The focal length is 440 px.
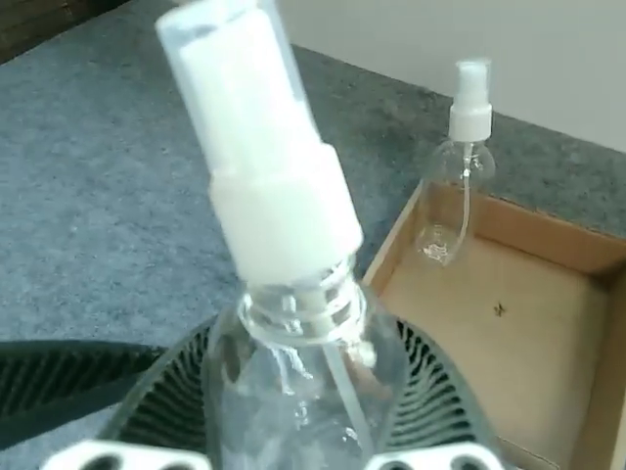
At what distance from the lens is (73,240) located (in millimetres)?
364

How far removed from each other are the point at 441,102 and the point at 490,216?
0.574 feet

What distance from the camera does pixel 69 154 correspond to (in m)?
0.431

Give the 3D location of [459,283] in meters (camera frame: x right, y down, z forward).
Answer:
(0.098, 0.035, 0.318)

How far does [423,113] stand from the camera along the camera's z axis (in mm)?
443

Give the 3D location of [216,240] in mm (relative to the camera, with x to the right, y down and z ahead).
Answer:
(-86, 4, 356)

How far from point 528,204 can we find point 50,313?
37.8 centimetres

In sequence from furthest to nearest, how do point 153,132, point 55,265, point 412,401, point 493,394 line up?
point 153,132 > point 55,265 > point 493,394 > point 412,401

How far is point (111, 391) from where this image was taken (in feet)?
0.370

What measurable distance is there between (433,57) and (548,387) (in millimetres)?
326

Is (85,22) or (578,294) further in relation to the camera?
(85,22)

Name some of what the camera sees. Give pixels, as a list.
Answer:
- tilted spray-topped bottle (292, 324)

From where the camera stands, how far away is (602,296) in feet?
1.005

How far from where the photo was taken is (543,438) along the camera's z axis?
25.3cm

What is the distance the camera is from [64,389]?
0.107 metres

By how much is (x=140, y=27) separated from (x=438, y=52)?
0.393 meters

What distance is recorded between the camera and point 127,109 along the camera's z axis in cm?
47.3

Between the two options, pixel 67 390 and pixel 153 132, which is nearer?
pixel 67 390
